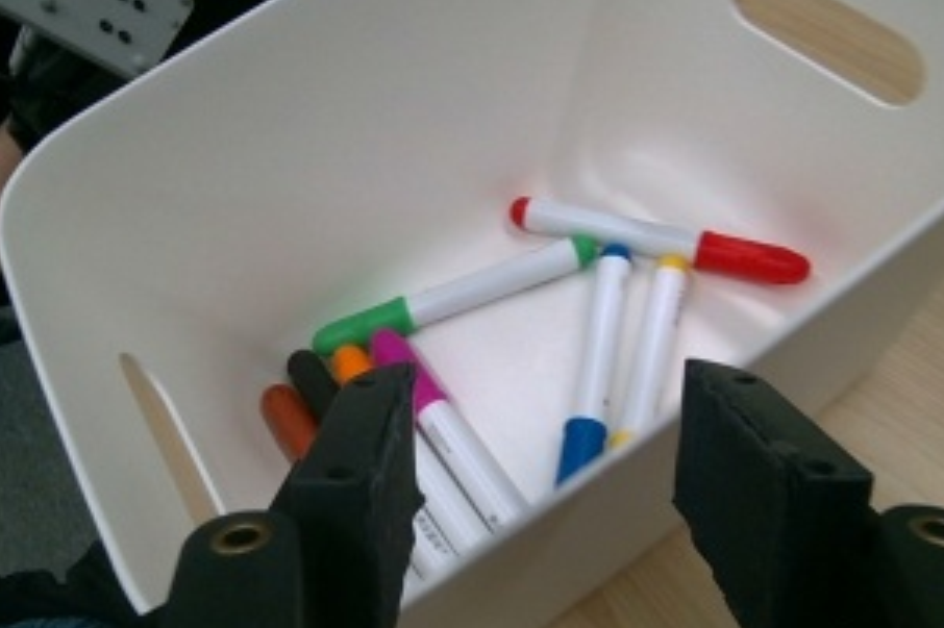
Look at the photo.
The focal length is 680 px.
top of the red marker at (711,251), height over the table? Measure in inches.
0.8 in
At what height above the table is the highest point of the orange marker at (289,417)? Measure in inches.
0.9 in
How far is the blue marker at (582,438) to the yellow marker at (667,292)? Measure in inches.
3.0 in
